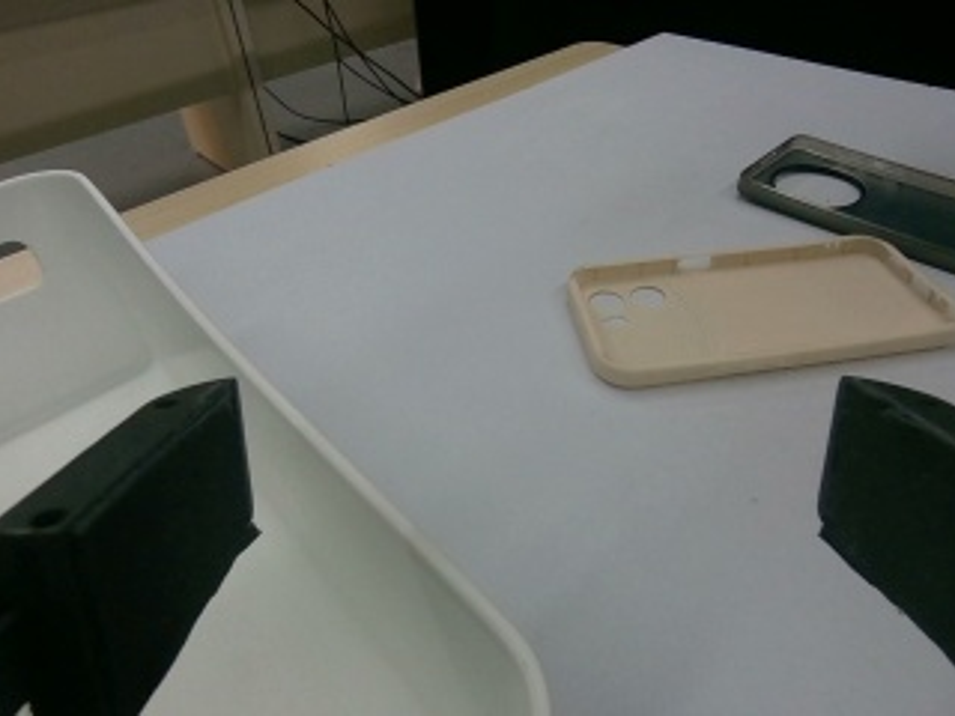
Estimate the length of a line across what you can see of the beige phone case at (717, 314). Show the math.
Physical span ~ 17.4 cm
Opposite edges: (580, 330), (935, 289)
Span in pixels = sqrt((935 - 580)**2 + (330 - 289)**2) = 357 px
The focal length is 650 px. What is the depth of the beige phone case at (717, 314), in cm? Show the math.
Depth = focal length * physical span / span in pixels = 650 * 17.4 / 357 = 31.7 cm
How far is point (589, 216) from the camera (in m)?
0.390
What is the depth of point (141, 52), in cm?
145.2
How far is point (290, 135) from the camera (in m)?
2.173
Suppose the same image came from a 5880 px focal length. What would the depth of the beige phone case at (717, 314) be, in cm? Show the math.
Depth = focal length * physical span / span in pixels = 5880 * 17.4 / 357 = 286.6 cm
